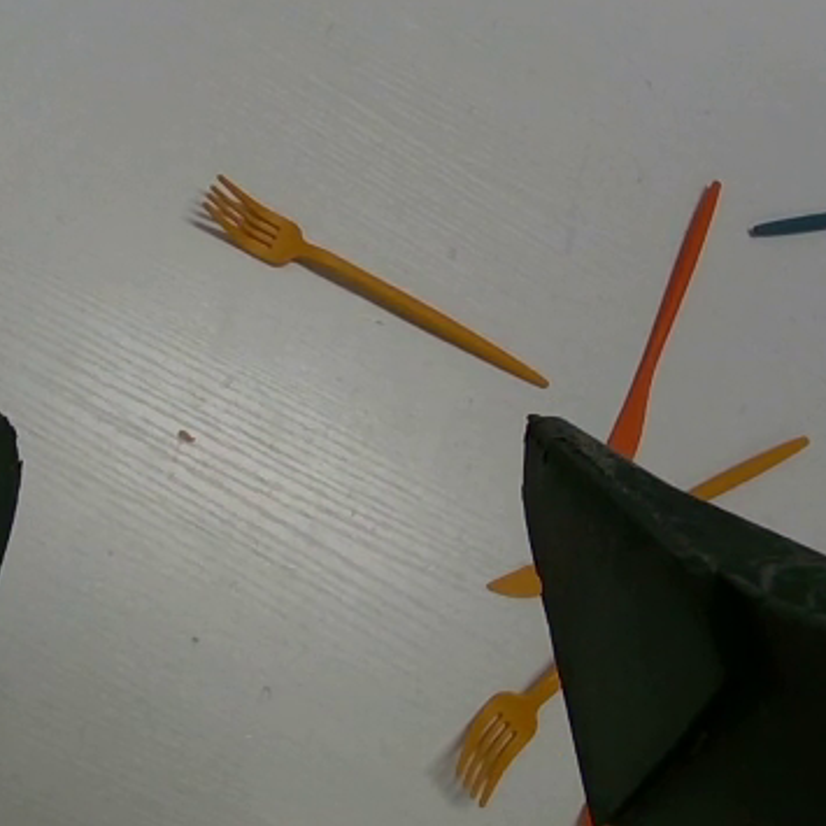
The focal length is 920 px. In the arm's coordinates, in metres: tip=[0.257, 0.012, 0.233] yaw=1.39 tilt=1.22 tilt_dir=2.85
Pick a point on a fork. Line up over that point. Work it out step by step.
Fork: at (506, 724)
Spot straight below the gripper: (116, 550)
Offset right in the image ≈ 0.162 m
Offset up in the image ≈ -0.065 m
Image right, in the arm's axes = (cos(yaw), sin(yaw)) = (cos(1.39), sin(1.39)) = (0.180, 0.984)
Image up, in the arm's axes = (-sin(yaw), cos(yaw)) = (-0.984, 0.180)
Move = offset right × image right + offset up × image up = 0.162 × (0.180, 0.984) + (-0.065) × (-0.984, 0.180) = (0.093, 0.148) m
Target = tip + move = (0.257, 0.012) + (0.093, 0.148) = (0.350, 0.160) m
Length of the move = √(0.093² + 0.148²) = 0.175 m
Lined up already (within 0.02 m)? 0.175 ≥ 0.02, so no
